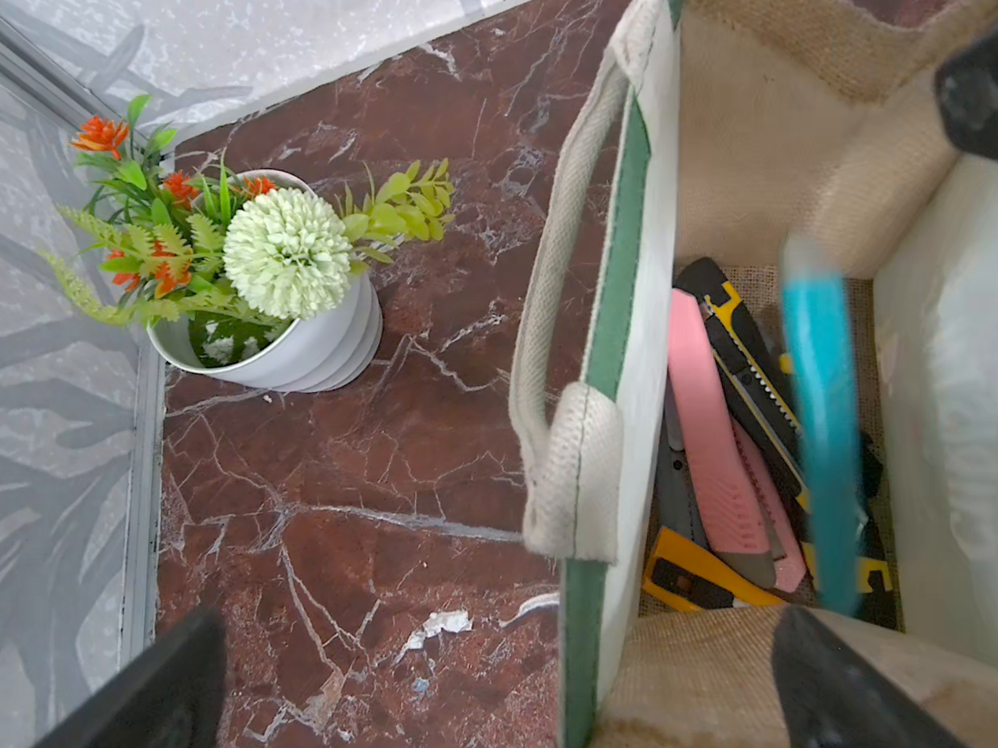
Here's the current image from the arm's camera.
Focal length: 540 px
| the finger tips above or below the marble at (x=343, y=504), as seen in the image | below |
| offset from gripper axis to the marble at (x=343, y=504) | left 11.4 cm, then down 19.0 cm |
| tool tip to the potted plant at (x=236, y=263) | 23.4 cm |
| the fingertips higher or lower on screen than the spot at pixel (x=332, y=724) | higher |
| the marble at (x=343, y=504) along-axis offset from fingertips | 23.1 cm |
